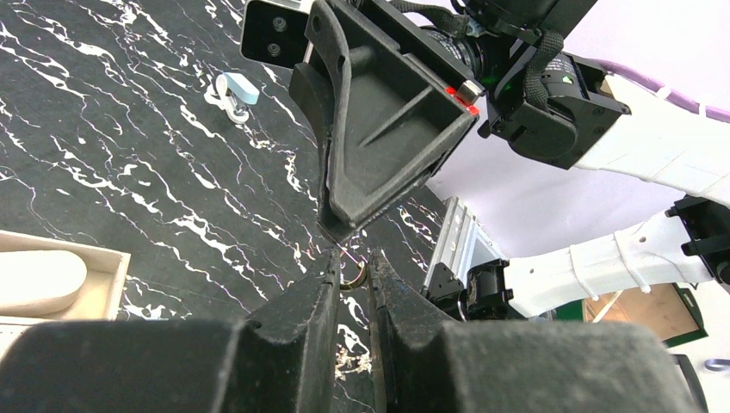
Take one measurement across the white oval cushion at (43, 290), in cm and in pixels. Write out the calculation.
Physical span ≈ 3.9 cm
Opposite edges: (43, 251), (43, 313)
Span in pixels = 313 - 251 = 62 px
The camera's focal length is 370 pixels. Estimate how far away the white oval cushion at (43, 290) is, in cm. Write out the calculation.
Distance = focal length * physical span / span in pixels = 370 * 3.9 / 62 = 23.3 cm
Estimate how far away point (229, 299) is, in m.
0.391
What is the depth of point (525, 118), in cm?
24.6
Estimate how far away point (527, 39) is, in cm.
22.6
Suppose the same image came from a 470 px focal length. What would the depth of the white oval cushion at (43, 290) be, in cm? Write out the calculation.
Distance = focal length * physical span / span in pixels = 470 * 3.9 / 62 = 29.6 cm
